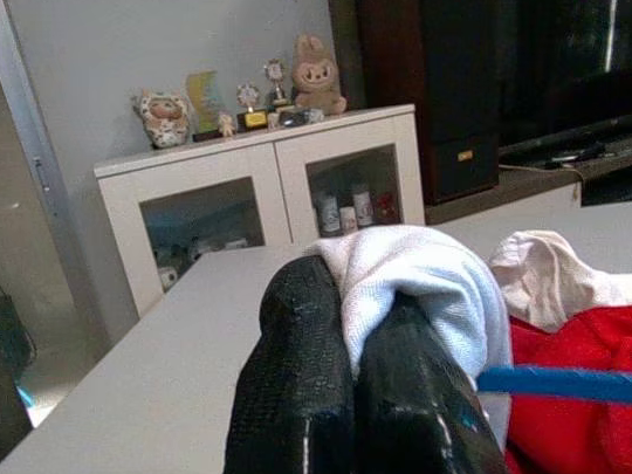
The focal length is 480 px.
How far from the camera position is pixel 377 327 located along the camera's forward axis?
7.2cm

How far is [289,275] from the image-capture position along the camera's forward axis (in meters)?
0.084

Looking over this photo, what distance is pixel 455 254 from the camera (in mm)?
82

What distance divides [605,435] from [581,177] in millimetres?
1443

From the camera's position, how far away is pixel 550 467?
0.237 m

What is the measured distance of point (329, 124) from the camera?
3.631 ft

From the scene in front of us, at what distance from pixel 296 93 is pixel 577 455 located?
4.366 ft

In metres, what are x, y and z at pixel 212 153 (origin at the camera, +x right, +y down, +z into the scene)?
(-0.221, -0.176, 1.002)

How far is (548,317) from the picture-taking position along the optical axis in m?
0.389

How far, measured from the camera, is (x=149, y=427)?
1.283ft

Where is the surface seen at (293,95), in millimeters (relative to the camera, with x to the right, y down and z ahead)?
(-70, -426, 1431)

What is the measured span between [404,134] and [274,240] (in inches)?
16.74

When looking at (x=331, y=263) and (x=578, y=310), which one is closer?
(x=331, y=263)

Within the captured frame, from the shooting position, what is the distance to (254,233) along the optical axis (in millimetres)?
1092

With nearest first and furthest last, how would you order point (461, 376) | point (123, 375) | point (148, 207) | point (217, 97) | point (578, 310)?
point (461, 376), point (578, 310), point (123, 375), point (148, 207), point (217, 97)

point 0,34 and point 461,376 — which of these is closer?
point 461,376

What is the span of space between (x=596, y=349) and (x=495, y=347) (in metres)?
0.220

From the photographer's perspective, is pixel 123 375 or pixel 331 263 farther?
pixel 123 375

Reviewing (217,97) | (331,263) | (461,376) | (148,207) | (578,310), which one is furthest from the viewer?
(217,97)

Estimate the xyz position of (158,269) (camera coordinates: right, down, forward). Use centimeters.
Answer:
(-34.6, 7.3, 102.2)

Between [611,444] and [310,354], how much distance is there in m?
0.217

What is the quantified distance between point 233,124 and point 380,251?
129.5cm

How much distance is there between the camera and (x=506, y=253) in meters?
0.410
